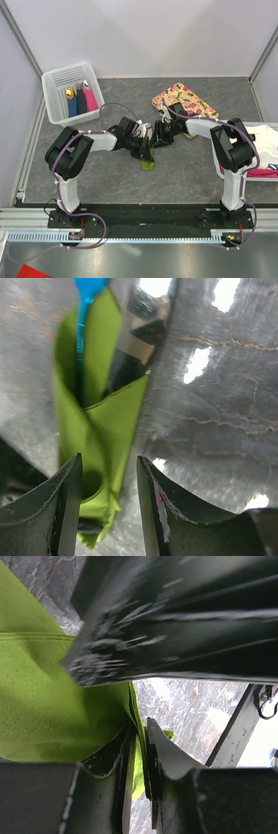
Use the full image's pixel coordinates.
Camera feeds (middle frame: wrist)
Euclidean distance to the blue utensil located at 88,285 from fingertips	3.6 inches.
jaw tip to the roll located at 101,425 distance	0.8 inches.
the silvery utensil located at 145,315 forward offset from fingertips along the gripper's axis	1.2 inches.
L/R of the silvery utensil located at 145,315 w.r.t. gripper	Right.
